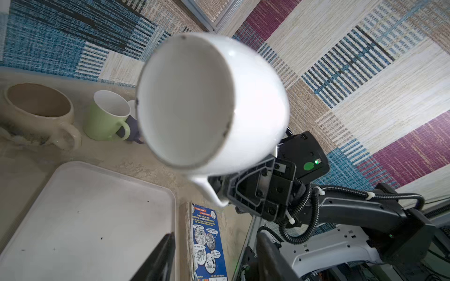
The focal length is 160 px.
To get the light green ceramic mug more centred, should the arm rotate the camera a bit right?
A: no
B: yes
A
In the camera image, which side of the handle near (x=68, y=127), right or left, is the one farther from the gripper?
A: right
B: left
B
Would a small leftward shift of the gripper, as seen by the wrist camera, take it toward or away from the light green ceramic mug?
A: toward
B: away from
A
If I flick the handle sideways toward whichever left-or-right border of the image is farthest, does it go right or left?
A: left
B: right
B
